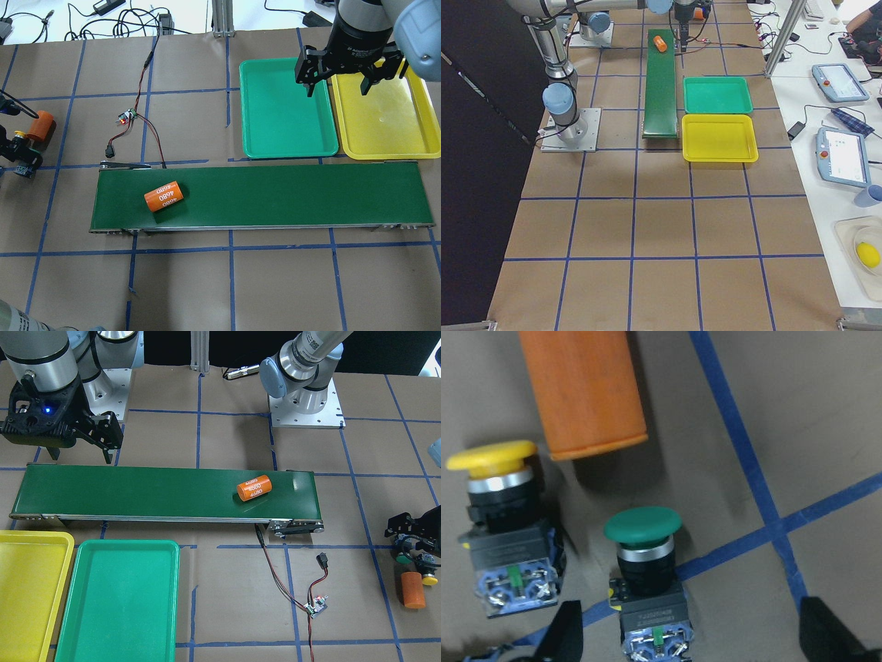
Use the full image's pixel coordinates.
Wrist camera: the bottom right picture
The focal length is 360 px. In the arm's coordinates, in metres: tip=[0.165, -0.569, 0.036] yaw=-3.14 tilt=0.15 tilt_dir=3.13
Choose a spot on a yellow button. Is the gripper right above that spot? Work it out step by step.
Yellow button: at (501, 516)
Going straight down, the gripper lands at: (679, 589)
Offset right in the image ≈ -0.081 m
Offset up in the image ≈ 0.042 m
Image right, in the arm's axes = (cos(yaw), sin(yaw)) = (cos(-3.14), sin(-3.14)) = (-1.000, -0.002)
Image up, in the arm's axes = (-sin(yaw), cos(yaw)) = (0.002, -1.000)
Move = offset right · image right + offset up · image up = -0.081 · (-1.000, -0.002) + 0.042 · (0.002, -1.000) = (0.081, -0.042) m
New position = tip + move = (0.165, -0.569) + (0.081, -0.042) = (0.246, -0.611) m
Distance to move = √(0.081² + (-0.042)²) = 0.091 m
Lined up (within 0.02 m)? 0.091 ≥ 0.02, so no
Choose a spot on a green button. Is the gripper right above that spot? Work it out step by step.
Green button: at (646, 558)
Going straight down, the gripper lands at: (679, 589)
Offset right in the image ≈ -0.016 m
Offset up in the image ≈ 0.018 m
Image right, in the arm's axes = (cos(yaw), sin(yaw)) = (cos(-3.14), sin(-3.14)) = (-1.000, -0.002)
Image up, in the arm's axes = (-sin(yaw), cos(yaw)) = (0.002, -1.000)
Move = offset right · image right + offset up · image up = -0.016 · (-1.000, -0.002) + 0.018 · (0.002, -1.000) = (0.016, -0.018) m
New position = tip + move = (0.165, -0.569) + (0.016, -0.018) = (0.181, -0.587) m
Distance to move = √(0.016² + (-0.018)²) = 0.024 m
Lined up (within 0.02 m)? 0.024 ≥ 0.02, so no
